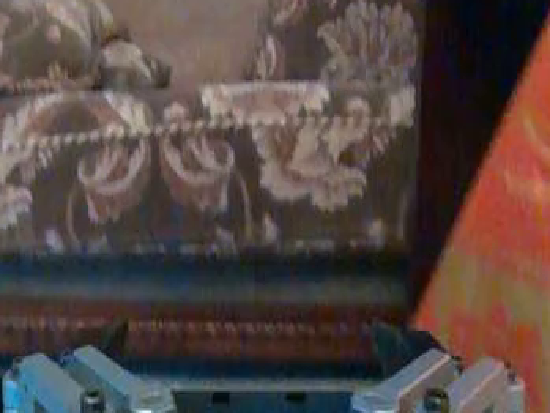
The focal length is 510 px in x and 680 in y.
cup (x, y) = Cup not visible.
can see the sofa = Yes.
